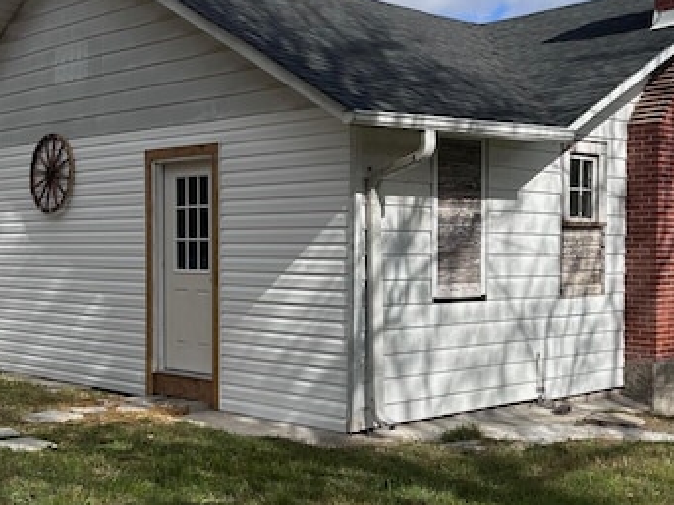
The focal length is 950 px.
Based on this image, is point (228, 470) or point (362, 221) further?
point (362, 221)

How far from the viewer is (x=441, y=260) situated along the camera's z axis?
323 inches

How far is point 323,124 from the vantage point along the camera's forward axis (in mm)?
7666

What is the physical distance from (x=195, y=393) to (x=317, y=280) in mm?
2107

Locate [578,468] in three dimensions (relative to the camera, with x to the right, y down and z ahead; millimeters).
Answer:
(1674, 1497, 6474)

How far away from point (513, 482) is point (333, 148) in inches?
118

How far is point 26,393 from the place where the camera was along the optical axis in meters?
9.82

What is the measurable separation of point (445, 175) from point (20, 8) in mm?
5942

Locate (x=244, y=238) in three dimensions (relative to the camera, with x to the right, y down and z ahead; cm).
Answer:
(-81, -12, 850)

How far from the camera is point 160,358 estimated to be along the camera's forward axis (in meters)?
9.65

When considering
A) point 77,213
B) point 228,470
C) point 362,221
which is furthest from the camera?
point 77,213

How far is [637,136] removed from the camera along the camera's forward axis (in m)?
10.0

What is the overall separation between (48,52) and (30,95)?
629mm

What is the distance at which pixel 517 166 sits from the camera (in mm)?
8823

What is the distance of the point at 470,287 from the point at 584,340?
1922mm

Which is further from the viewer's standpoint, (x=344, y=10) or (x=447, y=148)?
(x=344, y=10)

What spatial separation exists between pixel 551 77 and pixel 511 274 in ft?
8.73

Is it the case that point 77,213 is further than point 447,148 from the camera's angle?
Yes

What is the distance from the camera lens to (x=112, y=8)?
9848 mm

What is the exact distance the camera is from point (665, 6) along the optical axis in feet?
34.9

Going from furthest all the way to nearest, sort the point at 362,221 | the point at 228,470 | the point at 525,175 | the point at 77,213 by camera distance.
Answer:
the point at 77,213, the point at 525,175, the point at 362,221, the point at 228,470

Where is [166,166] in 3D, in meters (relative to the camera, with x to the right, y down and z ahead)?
(-1.68, -0.85, 9.52)

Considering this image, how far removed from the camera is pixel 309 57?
25.9ft
